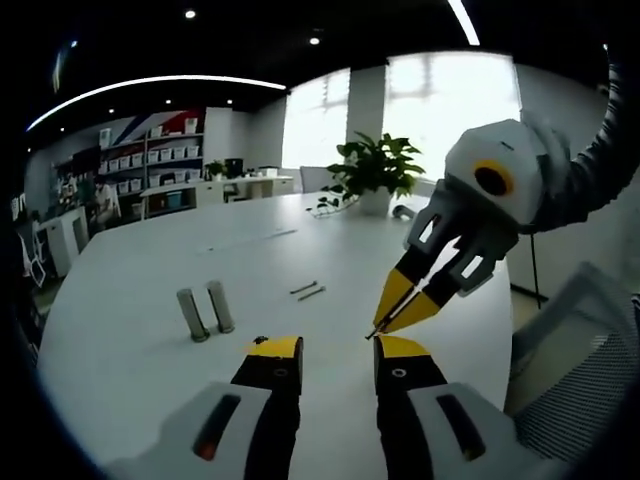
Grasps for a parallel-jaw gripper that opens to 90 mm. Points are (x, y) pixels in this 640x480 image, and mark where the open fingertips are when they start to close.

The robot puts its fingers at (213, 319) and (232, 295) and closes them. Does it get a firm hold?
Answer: Yes

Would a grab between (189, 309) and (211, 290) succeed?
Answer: No

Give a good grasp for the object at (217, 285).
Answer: [[201, 300], [241, 311]]

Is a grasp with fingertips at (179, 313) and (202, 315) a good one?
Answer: Yes

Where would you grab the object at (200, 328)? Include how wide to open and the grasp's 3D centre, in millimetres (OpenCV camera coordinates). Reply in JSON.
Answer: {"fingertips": [[176, 313], [206, 315]], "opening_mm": 43, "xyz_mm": [-163, 79, 193]}

